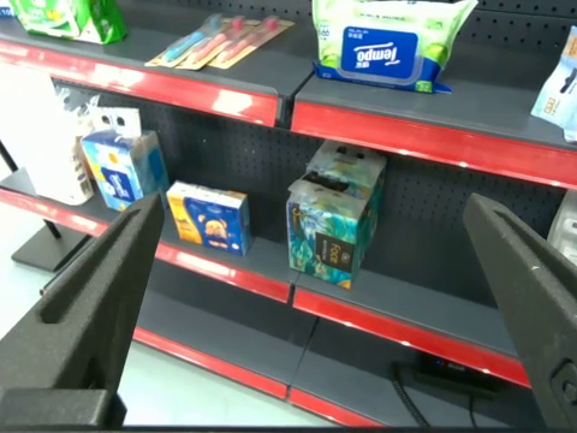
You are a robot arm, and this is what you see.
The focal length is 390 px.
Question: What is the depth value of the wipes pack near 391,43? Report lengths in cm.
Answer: 49.1 cm.

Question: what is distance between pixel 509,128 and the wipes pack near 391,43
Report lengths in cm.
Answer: 17.3 cm.

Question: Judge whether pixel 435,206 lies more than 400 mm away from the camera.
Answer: Yes.

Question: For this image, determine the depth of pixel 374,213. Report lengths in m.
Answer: 0.764 m.

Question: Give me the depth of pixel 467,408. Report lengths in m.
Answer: 0.933 m.

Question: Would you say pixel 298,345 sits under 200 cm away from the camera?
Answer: Yes.

